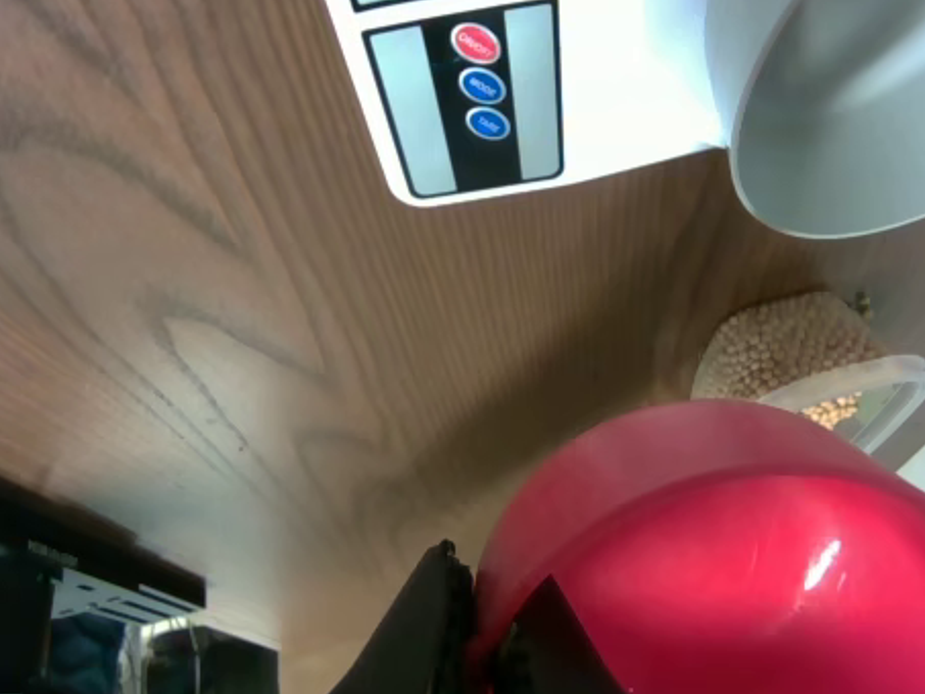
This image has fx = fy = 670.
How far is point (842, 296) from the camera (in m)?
0.403
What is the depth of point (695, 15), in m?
0.190
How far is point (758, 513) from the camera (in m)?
0.102
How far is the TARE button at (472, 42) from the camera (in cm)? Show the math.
Real size ≈ 1.5 cm
Endpoints: (453, 35), (501, 52)
Size in the image = sqrt((501 - 453)^2 + (52 - 35)^2) = 51 px
Depth = focal length * real size / size in the image = 670 * 1.5 / 51 = 19.7 cm
